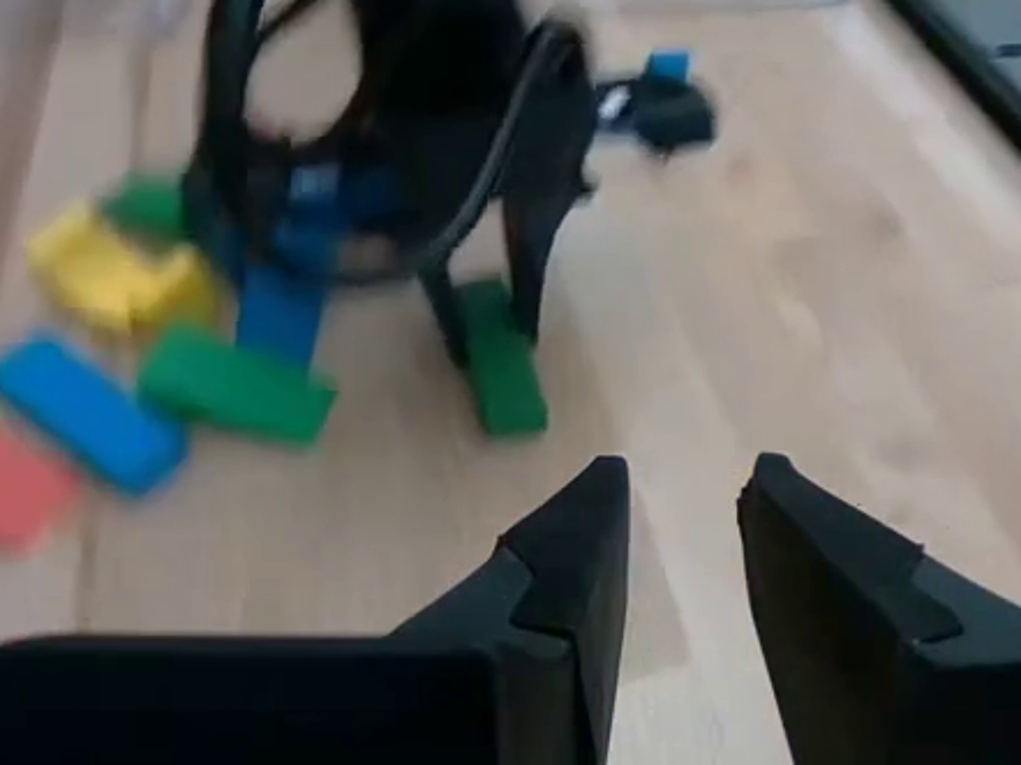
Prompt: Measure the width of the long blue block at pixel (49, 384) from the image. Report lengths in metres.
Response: 0.027 m

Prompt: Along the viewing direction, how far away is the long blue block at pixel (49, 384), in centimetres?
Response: 26.6 cm

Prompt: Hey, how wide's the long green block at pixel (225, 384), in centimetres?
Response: 2.9 cm

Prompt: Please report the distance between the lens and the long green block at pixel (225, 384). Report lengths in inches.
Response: 10.8 in

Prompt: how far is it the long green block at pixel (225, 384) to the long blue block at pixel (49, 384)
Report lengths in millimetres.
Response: 60 mm

